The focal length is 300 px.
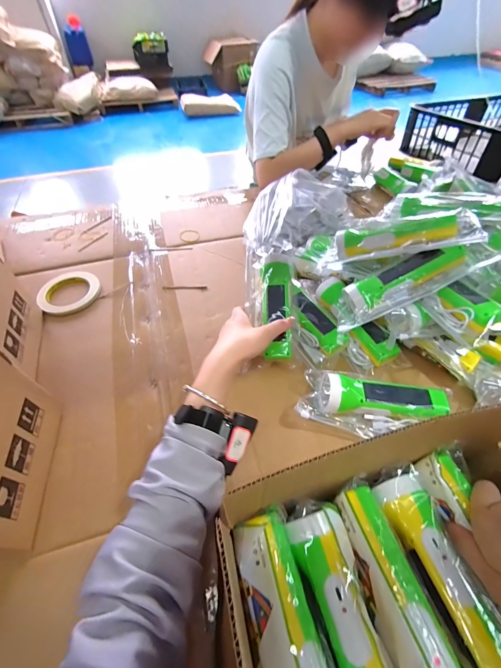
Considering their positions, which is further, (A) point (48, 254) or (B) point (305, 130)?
(B) point (305, 130)

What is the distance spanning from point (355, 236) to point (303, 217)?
0.591 ft

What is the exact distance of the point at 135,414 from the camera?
419mm

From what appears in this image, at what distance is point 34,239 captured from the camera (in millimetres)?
703

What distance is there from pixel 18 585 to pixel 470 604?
0.412 m

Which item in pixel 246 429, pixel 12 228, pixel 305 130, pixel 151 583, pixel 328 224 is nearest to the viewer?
pixel 151 583

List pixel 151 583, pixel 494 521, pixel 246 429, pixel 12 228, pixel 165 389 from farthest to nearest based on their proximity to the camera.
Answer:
pixel 12 228 → pixel 165 389 → pixel 246 429 → pixel 151 583 → pixel 494 521

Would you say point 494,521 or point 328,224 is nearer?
point 494,521

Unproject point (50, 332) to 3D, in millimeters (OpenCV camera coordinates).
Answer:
(-351, -3, 523)

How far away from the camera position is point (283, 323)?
1.368ft

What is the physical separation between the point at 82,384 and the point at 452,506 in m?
0.472

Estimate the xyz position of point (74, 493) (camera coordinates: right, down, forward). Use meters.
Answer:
(-0.213, 0.193, 0.360)

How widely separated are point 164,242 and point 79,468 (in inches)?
19.45

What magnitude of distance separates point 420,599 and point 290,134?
0.964 metres

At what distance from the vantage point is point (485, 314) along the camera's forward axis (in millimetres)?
382

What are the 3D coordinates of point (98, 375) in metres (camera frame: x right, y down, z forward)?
(-0.233, 0.064, 0.456)

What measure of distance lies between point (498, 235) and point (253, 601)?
1.896ft

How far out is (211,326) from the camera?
0.517m

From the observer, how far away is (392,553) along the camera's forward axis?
0.745 feet

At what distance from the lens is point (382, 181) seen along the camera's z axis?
0.834 metres

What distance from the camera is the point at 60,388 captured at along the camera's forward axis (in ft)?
1.488

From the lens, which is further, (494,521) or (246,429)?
(246,429)

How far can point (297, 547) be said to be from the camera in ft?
0.780
